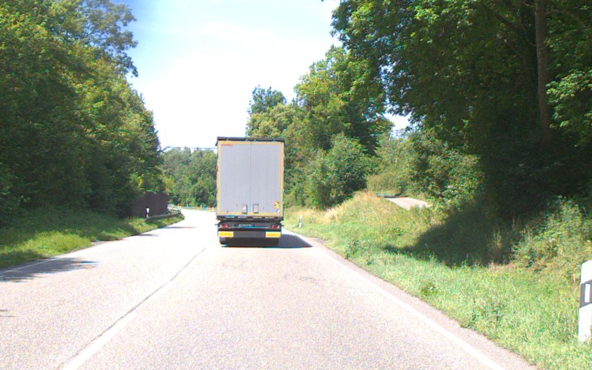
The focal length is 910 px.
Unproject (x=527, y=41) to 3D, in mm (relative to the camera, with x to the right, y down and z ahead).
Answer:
(6347, -3742, 25098)

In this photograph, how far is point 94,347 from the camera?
31.9ft

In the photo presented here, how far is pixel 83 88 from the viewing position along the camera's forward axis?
179ft

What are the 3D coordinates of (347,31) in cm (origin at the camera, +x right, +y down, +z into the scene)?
(154, -442, 2745)

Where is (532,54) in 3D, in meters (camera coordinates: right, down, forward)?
(6.65, -3.48, 25.66)

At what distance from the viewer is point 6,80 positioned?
38294 millimetres

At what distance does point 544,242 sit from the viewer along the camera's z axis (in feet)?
65.8

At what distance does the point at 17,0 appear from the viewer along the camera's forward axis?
120ft

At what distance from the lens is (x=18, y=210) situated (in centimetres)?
3978

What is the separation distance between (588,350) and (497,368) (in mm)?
865

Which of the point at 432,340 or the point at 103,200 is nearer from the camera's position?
the point at 432,340

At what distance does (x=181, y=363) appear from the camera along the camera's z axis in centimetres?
882

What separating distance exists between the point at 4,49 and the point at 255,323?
24251 millimetres

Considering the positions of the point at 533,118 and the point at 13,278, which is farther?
the point at 533,118

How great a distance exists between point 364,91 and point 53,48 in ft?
79.5

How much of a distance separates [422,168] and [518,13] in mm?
18499

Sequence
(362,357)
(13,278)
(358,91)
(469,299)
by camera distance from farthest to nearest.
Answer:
(358,91) → (13,278) → (469,299) → (362,357)

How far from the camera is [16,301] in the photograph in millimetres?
14645

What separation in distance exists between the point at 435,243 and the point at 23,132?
67.4ft

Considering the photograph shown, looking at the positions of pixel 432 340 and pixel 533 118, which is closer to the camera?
pixel 432 340

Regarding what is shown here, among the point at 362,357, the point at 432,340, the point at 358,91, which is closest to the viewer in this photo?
the point at 362,357

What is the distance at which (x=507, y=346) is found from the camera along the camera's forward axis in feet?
33.2

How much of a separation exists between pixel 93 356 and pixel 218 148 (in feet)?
79.7
